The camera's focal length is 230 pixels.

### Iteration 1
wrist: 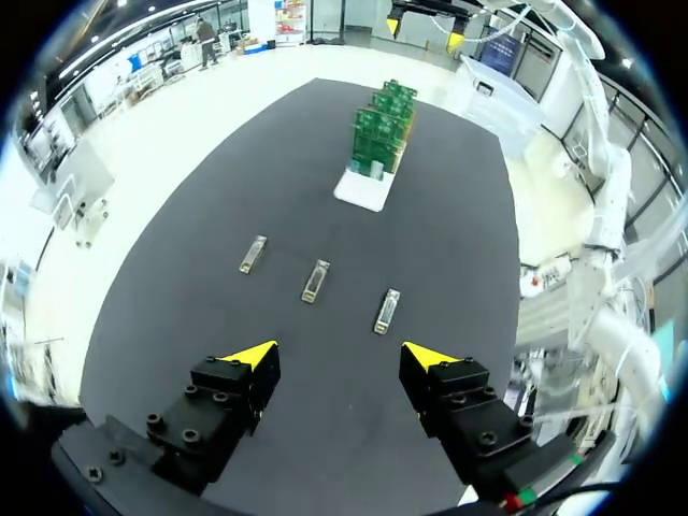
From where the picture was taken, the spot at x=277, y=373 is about 10 cm away.
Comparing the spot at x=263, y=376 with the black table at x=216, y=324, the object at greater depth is the black table at x=216, y=324.

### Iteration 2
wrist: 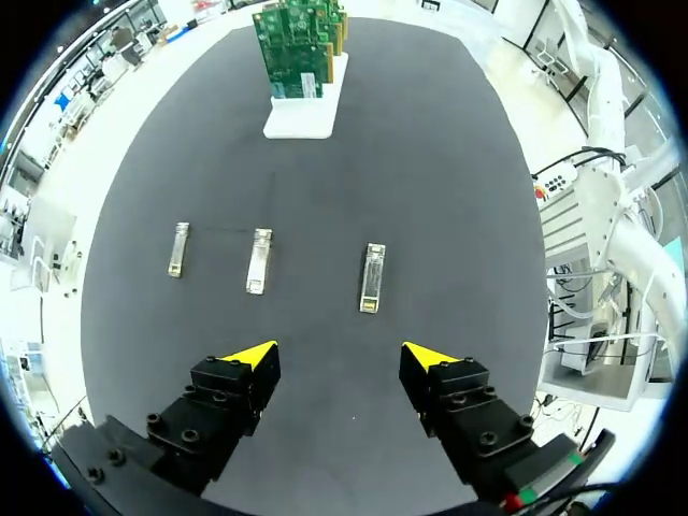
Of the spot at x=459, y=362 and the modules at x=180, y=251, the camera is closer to the spot at x=459, y=362.

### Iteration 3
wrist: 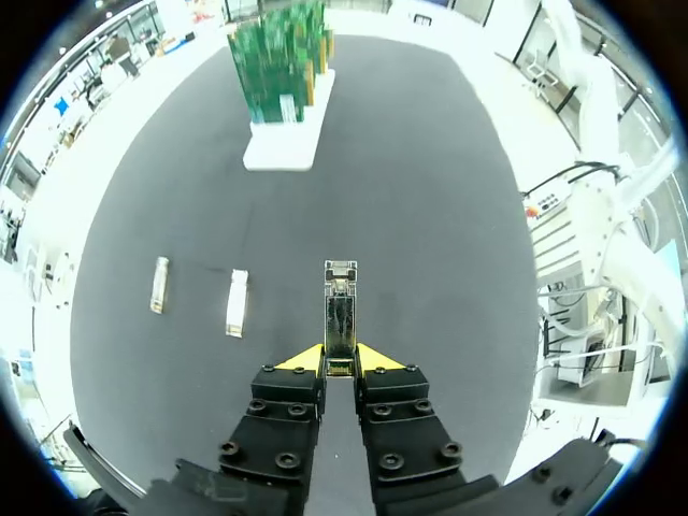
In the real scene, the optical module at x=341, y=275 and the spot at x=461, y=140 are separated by 29 cm, point to point.
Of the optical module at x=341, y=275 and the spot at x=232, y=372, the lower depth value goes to the optical module at x=341, y=275.

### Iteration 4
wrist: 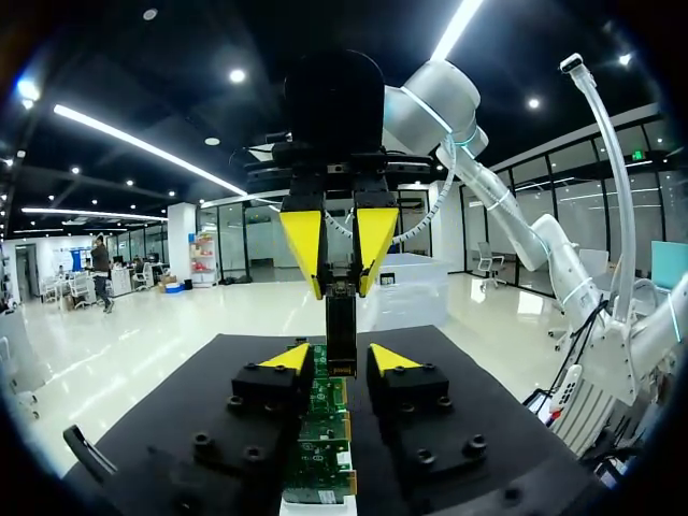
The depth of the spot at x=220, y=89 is 165 cm.
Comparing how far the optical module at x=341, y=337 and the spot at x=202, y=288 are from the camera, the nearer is the optical module at x=341, y=337.
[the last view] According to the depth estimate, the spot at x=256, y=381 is 7 cm from the camera.

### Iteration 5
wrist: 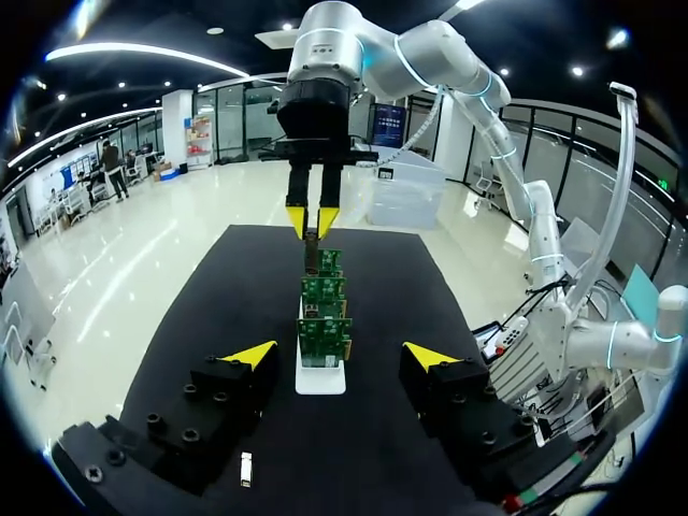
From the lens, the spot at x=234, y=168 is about 461 cm away.
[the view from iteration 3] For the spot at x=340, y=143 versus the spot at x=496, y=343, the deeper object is the spot at x=340, y=143.
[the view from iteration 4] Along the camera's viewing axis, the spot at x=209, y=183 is 442 cm out.
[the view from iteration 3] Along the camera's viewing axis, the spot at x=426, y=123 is 26 cm out.
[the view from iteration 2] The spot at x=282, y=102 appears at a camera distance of 20 cm.
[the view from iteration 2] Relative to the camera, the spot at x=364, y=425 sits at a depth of 16 cm.
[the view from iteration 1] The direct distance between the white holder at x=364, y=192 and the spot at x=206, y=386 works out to 35 cm.
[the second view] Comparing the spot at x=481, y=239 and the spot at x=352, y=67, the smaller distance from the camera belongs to the spot at x=481, y=239.
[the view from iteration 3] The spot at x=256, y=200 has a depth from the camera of 21 cm.
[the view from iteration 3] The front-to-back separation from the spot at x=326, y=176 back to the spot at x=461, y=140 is 4 cm.
